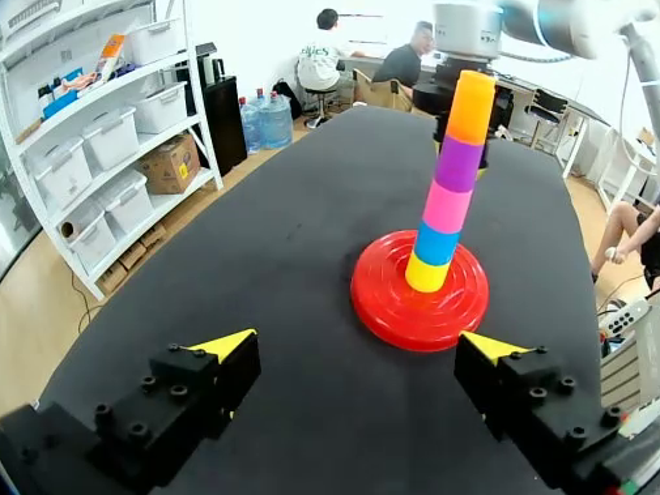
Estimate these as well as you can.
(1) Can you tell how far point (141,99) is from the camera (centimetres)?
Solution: 105.5 centimetres
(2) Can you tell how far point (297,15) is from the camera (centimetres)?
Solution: 204.8 centimetres
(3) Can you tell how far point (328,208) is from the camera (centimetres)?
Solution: 44.5 centimetres
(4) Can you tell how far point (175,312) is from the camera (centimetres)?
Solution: 30.9 centimetres
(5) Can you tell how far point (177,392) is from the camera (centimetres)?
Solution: 5.6 centimetres
